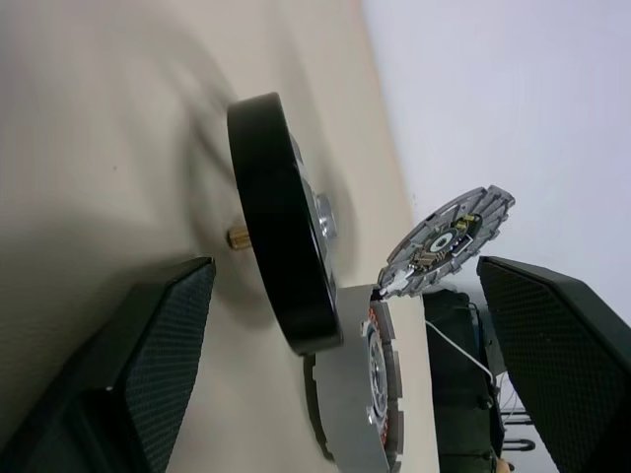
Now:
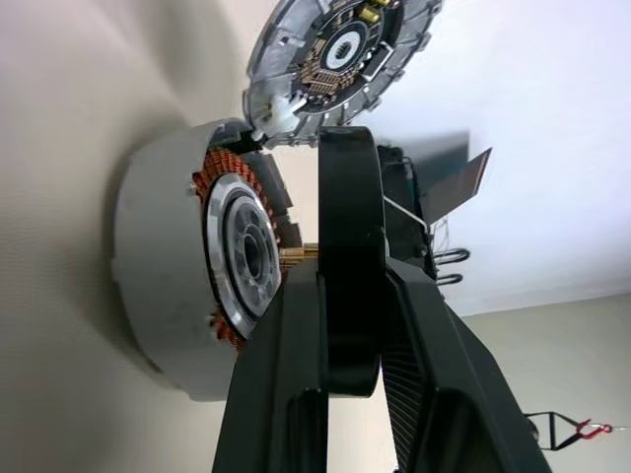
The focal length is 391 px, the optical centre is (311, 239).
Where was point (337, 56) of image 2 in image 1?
[437, 245]
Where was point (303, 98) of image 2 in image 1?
[412, 268]
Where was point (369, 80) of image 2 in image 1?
[455, 256]
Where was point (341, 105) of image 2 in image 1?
[435, 271]
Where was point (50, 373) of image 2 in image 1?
[288, 418]
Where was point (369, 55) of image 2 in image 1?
[456, 243]
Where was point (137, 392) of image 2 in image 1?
[311, 448]
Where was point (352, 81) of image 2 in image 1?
[444, 257]
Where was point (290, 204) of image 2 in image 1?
[393, 337]
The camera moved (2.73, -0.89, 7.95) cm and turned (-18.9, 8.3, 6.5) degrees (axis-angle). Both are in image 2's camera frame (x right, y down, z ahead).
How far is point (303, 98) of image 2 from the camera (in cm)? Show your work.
Match in image 1: (412, 268)
Lens distortion: small
Corrected for the turn = (412, 268) rotated by (18.9, -8.3, -6.5) degrees = (351, 129)
Parallax in x = 351 - 303 = 48 px
Pixels from centre = 351 - 311 = 40 px
Depth = (focal length * move right - pixels from centre * move ahead) / parallax = (391 * 2.73 - 40 * 7.95) / 48 = (1067.43 - 318) / 48 = 749.43 / 48 = 15.6 cm
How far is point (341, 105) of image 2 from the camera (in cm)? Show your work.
Match in image 1: (435, 271)
Lens distortion: small
Corrected for the turn = (435, 271) rotated by (18.9, -8.3, -6.5) degrees = (373, 130)
Parallax in x = 373 - 341 = 32 px
Pixels from centre = 373 - 311 = 62 px
Depth = (focal length * move right - pixels from centre * move ahead) / parallax = (391 * 2.73 - 62 * 7.95) / 32 = (1067.43 - 492.9) / 32 = 574.53 / 32 = 18.0 cm
